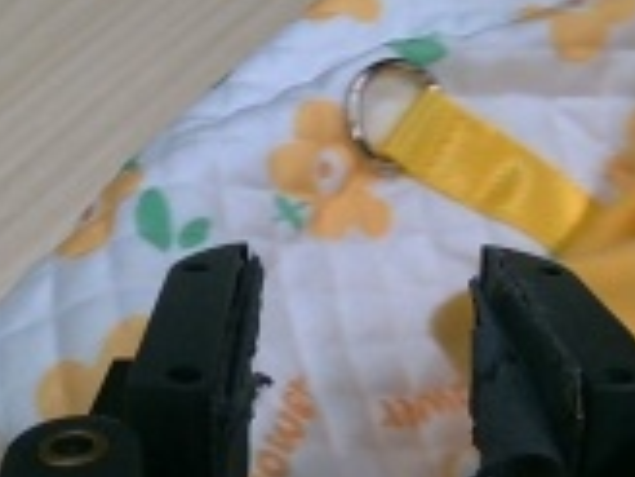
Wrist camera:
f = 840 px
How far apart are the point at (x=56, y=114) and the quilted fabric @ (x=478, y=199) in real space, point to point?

About 4.3in.

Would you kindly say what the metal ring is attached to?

The metal ring is attached to the end of a yellow strap.

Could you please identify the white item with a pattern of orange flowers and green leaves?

It is a piece of quilted fabric.

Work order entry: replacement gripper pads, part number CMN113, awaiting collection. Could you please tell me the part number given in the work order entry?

CMN113

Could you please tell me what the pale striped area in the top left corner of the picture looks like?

It looks like a light beige surface with fine lines running along it.

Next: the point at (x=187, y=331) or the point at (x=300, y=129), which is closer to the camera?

The point at (x=187, y=331).

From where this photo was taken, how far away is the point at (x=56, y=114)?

About 8.4in.

